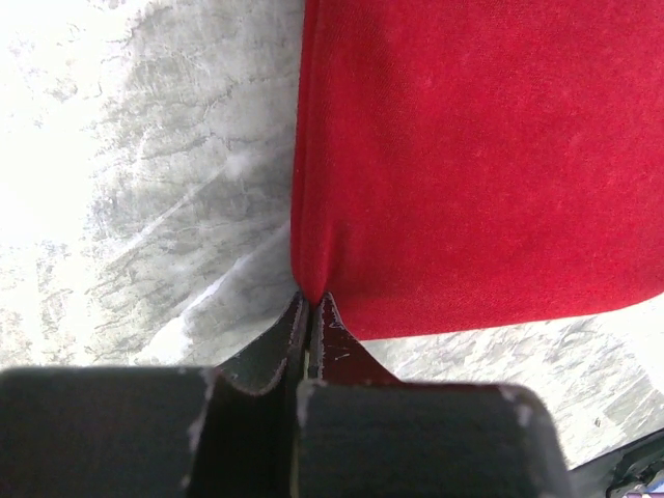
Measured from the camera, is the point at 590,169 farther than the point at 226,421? Yes
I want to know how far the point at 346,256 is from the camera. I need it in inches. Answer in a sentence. The distance between the camera and the point at 346,256 comes out to 5.5in.
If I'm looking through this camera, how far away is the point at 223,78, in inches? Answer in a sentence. Seen from the camera, the point at 223,78 lies at a depth of 4.1in.
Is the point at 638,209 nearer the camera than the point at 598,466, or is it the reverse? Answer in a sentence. Between the point at 638,209 and the point at 598,466, the one more in the foreground is the point at 638,209.
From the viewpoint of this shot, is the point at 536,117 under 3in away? No
